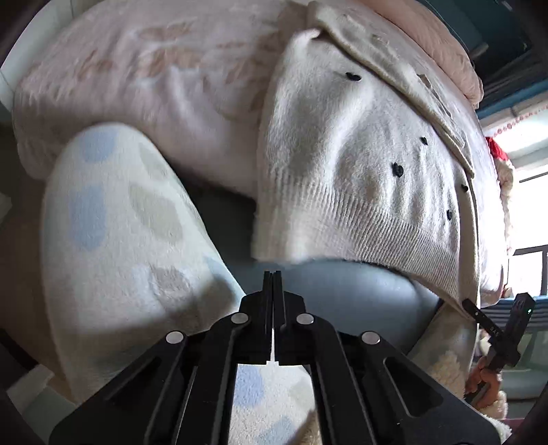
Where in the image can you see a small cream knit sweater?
(360, 164)

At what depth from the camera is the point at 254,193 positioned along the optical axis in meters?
0.171

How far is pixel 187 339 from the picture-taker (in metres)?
0.063

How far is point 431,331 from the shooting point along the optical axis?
0.770 feet

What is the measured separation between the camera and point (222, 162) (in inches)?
5.99

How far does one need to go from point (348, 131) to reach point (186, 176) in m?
0.153

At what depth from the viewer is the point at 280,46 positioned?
0.182 m

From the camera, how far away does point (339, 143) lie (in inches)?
6.84

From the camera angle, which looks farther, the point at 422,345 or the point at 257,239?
the point at 422,345

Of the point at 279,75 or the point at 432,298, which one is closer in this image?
the point at 279,75

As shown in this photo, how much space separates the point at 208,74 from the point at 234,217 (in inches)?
5.13

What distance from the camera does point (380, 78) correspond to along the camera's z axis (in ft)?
0.784

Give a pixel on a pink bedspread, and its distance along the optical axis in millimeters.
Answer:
(154,79), 126 millimeters

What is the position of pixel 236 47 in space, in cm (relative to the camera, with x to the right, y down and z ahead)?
(-3.8, -18.2, 15.9)

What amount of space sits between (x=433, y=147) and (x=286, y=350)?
0.374m

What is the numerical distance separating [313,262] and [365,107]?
0.182 m

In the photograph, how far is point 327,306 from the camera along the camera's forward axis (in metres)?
0.179

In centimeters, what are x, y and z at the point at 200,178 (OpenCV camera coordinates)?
(-5.8, -3.5, 16.0)

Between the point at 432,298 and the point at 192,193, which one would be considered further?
the point at 432,298
